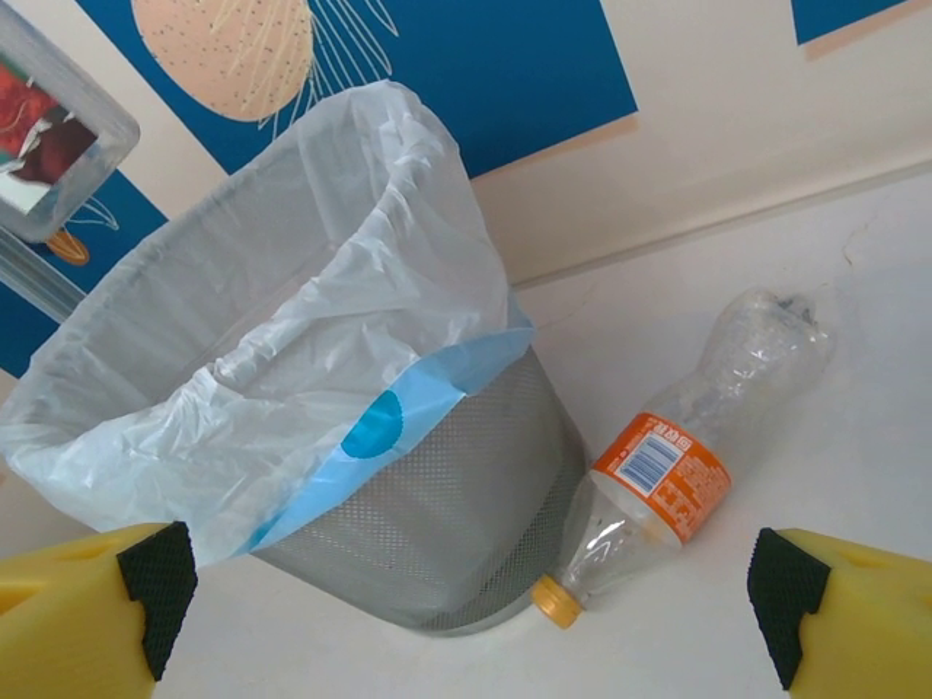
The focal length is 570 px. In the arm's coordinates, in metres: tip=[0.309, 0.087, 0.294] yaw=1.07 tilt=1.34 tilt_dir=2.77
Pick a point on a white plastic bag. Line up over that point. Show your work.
White plastic bag: at (313, 357)
Spot straight below the gripper: below the picture
Gap right in the picture: about -0.076 m
Gap up in the picture: about 0.106 m
Picture right, in the arm's axes = (cos(yaw), sin(yaw)) = (cos(1.07), sin(1.07)) = (0.480, 0.877)
Picture up, in the arm's axes = (-sin(yaw), cos(yaw)) = (-0.877, 0.480)
Move = gap right * picture right + gap up * picture up = -0.076 * (0.480, 0.877) + 0.106 * (-0.877, 0.480) = (-0.129, -0.016) m
Target = tip + move = (0.309, 0.087) + (-0.129, -0.016) = (0.180, 0.071) m
Length of the move = sqrt((-0.129)^2 + (-0.016)^2) = 0.130 m
Lined up before moving (within 0.02 m)? 0.130 >= 0.02, so no
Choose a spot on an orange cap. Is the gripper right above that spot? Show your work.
Orange cap: at (555, 602)
Spot straight below the gripper: below the picture
Gap right in the picture: about -0.073 m
Gap up in the picture: about 0.104 m
Picture right, in the arm's axes = (cos(yaw), sin(yaw)) = (cos(1.07), sin(1.07)) = (0.480, 0.877)
Picture up, in the arm's axes = (-sin(yaw), cos(yaw)) = (-0.877, 0.480)
Move = gap right * picture right + gap up * picture up = -0.073 * (0.480, 0.877) + 0.104 * (-0.877, 0.480) = (-0.126, -0.014) m
Target = tip + move = (0.309, 0.087) + (-0.126, -0.014) = (0.183, 0.073) m
Length of the move = sqrt((-0.126)^2 + (-0.014)^2) = 0.127 m
Lined up (within 0.02 m)? 0.127 >= 0.02, so no
